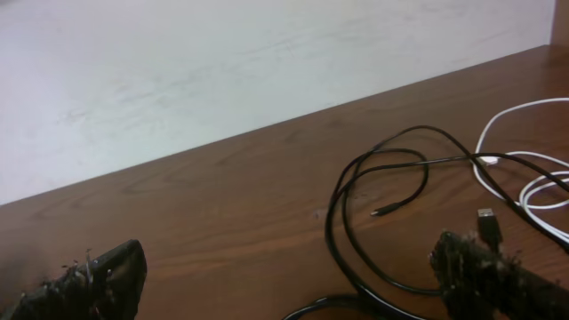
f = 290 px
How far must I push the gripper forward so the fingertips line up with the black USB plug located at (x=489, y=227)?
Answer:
Roughly 14.5 centimeters.
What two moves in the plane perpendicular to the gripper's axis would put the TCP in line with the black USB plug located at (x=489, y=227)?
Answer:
19.2 centimeters to the right, then 9.7 centimeters down.
